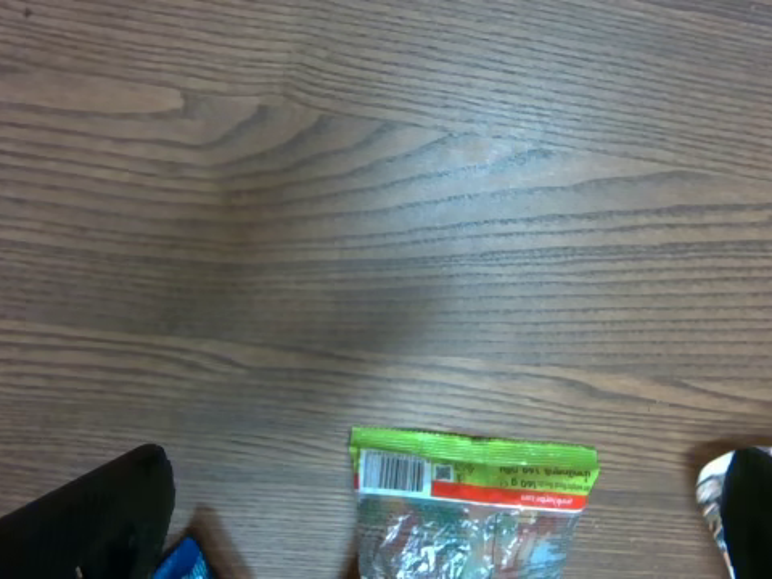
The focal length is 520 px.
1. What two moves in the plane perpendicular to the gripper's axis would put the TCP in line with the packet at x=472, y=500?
right by 1 inch, down by 6 inches
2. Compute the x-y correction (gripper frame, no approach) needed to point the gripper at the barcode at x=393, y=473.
left by 1 inch, down by 5 inches
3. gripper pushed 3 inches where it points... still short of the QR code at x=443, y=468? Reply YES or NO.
YES
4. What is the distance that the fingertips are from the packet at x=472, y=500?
8 inches
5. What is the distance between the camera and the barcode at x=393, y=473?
11 inches
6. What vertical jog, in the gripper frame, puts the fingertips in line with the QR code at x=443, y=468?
down by 5 inches
